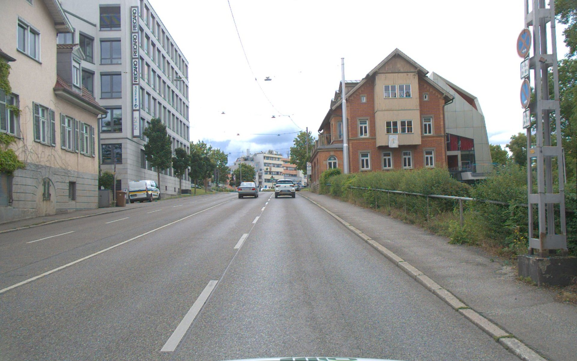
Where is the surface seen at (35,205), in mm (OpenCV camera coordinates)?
(-12134, 1253, 22846)

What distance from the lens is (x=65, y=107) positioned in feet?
86.6

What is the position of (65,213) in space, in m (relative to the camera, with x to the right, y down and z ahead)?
(-12.16, 1.80, 25.86)

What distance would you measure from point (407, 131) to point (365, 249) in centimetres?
4075

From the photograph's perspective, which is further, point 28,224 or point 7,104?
point 7,104

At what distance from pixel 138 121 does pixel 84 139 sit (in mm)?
23386

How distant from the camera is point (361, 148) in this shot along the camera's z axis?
5073cm

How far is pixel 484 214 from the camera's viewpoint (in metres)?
9.86

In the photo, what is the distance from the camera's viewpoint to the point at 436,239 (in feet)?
37.3

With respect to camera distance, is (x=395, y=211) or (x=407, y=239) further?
(x=395, y=211)

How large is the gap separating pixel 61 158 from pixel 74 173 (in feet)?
5.79

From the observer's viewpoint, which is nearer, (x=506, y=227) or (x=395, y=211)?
(x=506, y=227)

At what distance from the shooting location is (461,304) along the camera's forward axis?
595 centimetres

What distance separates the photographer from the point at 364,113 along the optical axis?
5091 centimetres

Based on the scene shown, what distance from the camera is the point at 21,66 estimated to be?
72.2 ft

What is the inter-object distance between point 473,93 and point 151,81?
4040 centimetres

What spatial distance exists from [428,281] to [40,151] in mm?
21721

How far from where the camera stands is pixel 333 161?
50742 mm

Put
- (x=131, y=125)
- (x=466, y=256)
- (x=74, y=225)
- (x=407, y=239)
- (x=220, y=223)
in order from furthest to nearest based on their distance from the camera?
(x=131, y=125) > (x=74, y=225) > (x=220, y=223) > (x=407, y=239) > (x=466, y=256)

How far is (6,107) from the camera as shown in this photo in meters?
20.7

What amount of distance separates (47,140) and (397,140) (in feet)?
112

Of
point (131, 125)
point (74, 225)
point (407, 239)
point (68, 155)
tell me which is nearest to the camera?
point (407, 239)

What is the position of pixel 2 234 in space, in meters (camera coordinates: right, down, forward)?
(-10.31, 1.92, 17.19)
